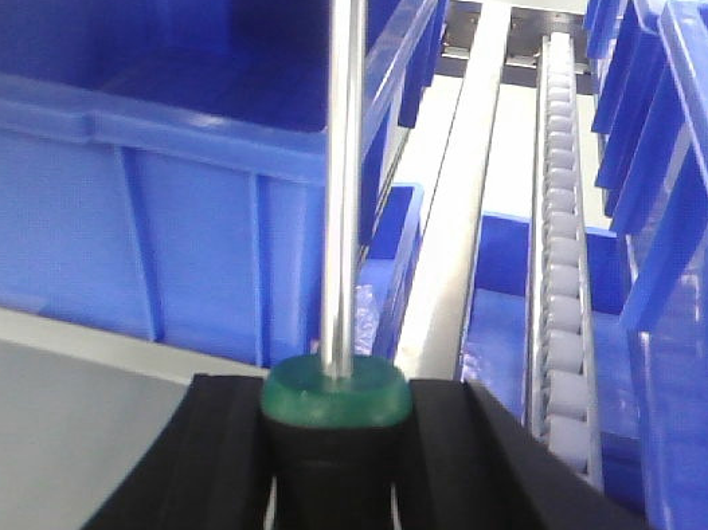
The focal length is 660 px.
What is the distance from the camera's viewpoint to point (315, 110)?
67.7cm

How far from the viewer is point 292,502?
106 mm

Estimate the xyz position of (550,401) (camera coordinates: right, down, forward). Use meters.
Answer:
(0.118, 0.083, 0.410)

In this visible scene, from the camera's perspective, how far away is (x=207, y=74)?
72.1cm

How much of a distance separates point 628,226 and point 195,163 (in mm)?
336

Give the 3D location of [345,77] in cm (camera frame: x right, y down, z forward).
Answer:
(-0.2, -3.5, 12.3)

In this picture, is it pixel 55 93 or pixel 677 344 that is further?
pixel 677 344

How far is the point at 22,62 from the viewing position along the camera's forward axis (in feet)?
1.831

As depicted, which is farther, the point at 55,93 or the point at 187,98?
the point at 187,98

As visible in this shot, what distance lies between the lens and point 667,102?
426 mm

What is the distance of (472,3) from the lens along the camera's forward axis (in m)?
0.897

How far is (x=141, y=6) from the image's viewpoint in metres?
0.716

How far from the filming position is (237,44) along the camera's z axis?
742 mm

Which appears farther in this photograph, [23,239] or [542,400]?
[542,400]

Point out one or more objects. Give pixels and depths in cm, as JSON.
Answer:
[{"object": "matching green-and-black handled screwdriver", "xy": [337, 380], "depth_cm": 11.0}]

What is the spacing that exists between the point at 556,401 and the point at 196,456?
1.159ft

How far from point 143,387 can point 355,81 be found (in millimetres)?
302
